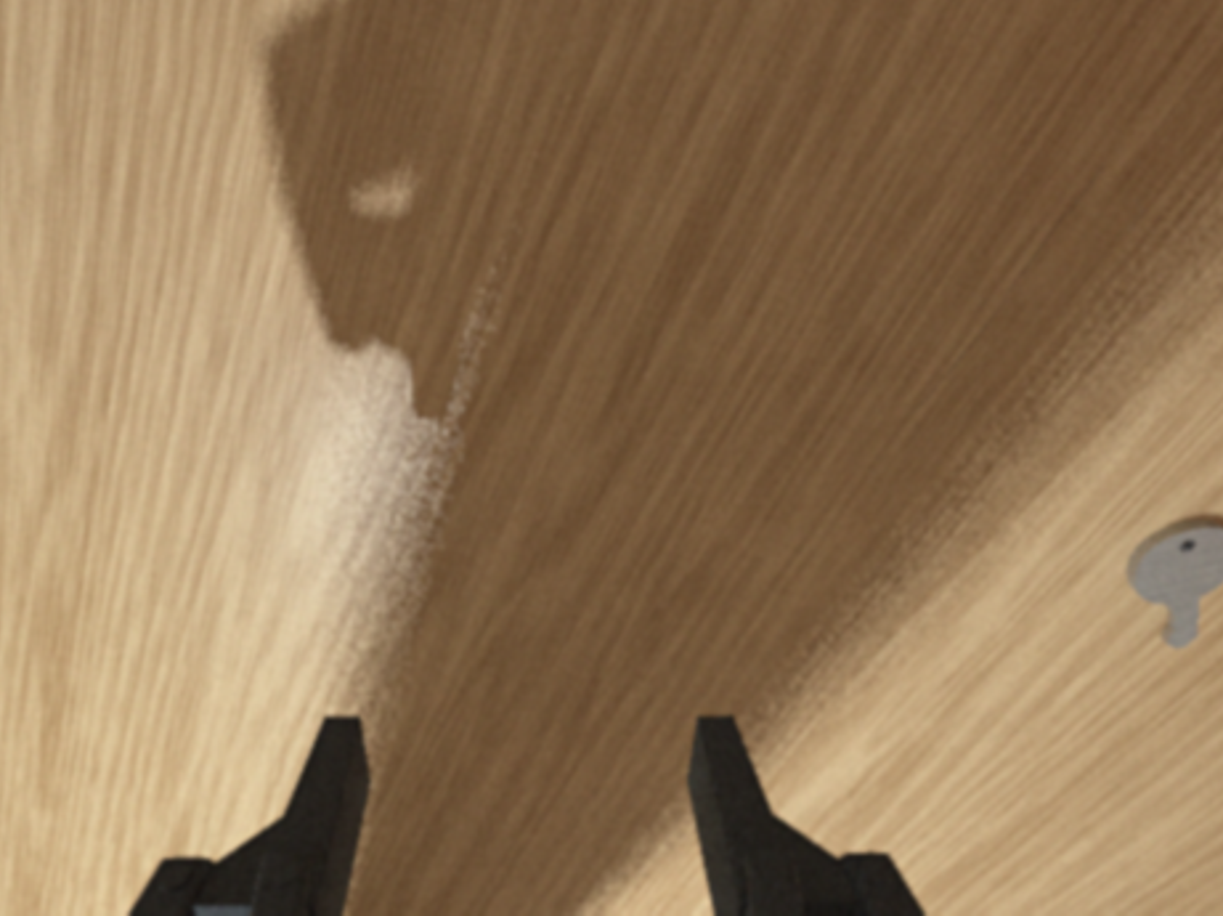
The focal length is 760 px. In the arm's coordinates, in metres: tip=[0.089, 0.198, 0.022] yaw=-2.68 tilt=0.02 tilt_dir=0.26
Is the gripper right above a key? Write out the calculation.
Key: at (1181, 572)
Going straight down, the gripper lands at: (537, 528)
Offset right in the picture: about 0.171 m
Offset up in the picture: about -0.008 m
Picture right, in the arm's axes = (cos(yaw), sin(yaw)) = (cos(-2.68), sin(-2.68)) = (-0.895, -0.445)
Picture up, in the arm's axes = (-sin(yaw), cos(yaw)) = (0.445, -0.895)
Move = offset right * picture right + offset up * picture up = 0.171 * (-0.895, -0.445) + (-0.008) * (0.445, -0.895) = (-0.157, -0.069) m
New position = tip + move = (0.089, 0.198) + (-0.157, -0.069) = (-0.068, 0.129) m
Distance to move = sqrt((-0.157)^2 + (-0.069)^2) = 0.171 m
Lined up (within 0.02 m)? 0.171 >= 0.02, so no
